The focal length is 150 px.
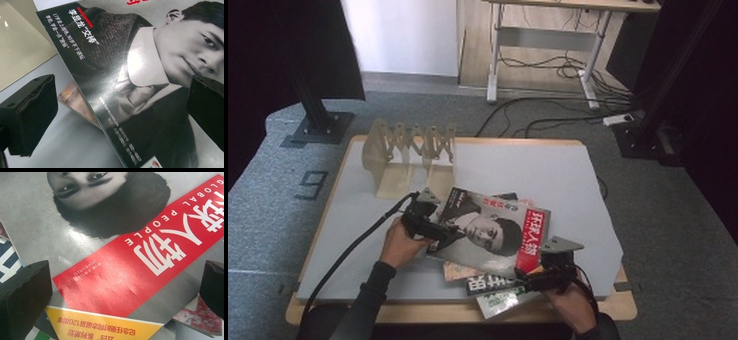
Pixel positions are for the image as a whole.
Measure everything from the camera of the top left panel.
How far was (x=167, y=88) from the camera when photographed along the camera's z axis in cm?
12.4

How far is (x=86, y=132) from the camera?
0.14 m

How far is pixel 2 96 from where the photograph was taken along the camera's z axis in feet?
0.47

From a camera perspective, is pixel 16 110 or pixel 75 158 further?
pixel 75 158

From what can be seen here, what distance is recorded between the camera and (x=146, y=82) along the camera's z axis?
0.12 metres

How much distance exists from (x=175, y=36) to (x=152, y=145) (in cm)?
10.9

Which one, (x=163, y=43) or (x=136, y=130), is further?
(x=163, y=43)

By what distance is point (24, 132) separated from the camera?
6.5 cm

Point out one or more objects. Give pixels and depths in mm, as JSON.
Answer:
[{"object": "portrait magazine", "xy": [146, 70], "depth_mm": 129}]

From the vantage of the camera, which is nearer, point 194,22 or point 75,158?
point 75,158

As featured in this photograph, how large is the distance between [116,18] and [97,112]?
98mm

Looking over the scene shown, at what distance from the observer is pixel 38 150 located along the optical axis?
0.13 meters

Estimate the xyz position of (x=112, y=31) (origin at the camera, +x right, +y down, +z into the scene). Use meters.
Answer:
(0.000, -0.050, 0.143)

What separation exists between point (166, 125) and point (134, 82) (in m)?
0.04

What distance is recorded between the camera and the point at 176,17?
167 millimetres

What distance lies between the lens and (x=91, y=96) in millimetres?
111

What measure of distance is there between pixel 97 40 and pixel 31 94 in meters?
0.08

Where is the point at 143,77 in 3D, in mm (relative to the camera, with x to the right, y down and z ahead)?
(26, -5, 125)
